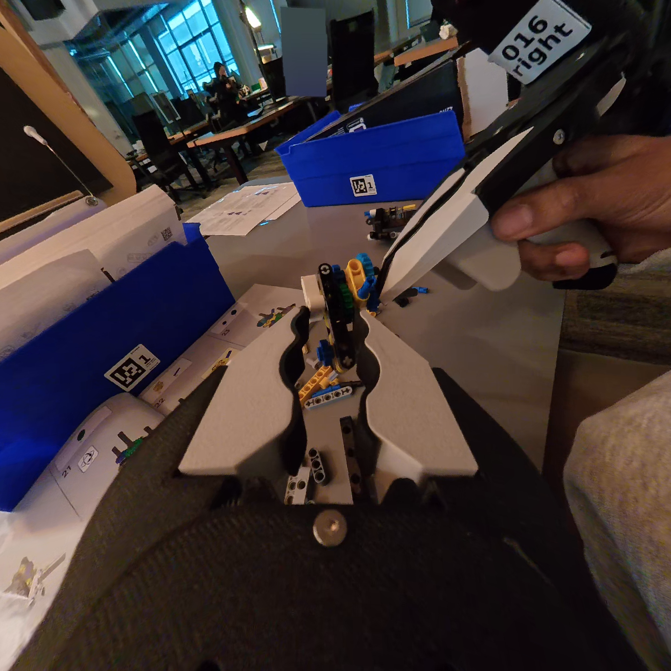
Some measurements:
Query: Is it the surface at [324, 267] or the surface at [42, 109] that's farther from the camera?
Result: The surface at [42, 109].
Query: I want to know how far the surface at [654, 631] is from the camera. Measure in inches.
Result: Roughly 3.1 inches.
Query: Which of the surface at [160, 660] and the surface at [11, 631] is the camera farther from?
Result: The surface at [11, 631].
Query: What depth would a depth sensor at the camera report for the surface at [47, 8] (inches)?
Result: Roughly 169.1 inches.
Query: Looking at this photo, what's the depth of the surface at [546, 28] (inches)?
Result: Roughly 5.6 inches.
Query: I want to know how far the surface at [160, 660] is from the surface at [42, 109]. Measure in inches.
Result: Roughly 21.4 inches.
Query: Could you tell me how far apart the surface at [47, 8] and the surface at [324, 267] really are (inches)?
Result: Roughly 307.7 inches.
